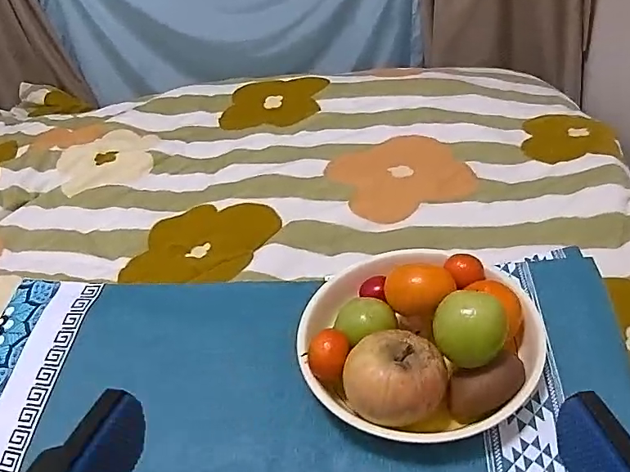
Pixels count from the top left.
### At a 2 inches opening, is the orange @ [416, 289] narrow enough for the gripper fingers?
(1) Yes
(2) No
1

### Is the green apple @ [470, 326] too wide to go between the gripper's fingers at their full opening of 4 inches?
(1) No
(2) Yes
1

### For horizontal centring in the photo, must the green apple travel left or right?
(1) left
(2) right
1

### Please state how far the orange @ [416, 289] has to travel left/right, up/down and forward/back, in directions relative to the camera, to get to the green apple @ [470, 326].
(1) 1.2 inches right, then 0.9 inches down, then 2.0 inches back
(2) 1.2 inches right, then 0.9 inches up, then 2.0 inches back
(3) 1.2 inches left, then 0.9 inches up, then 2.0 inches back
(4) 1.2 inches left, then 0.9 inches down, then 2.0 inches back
1

